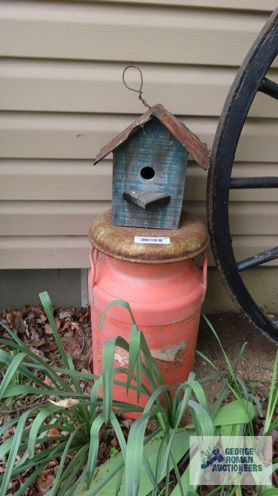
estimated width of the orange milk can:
0.33 m
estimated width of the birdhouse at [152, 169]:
0.31 m
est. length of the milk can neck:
0.23 m
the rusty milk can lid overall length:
0.33 m
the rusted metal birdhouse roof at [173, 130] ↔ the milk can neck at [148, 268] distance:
0.39 m
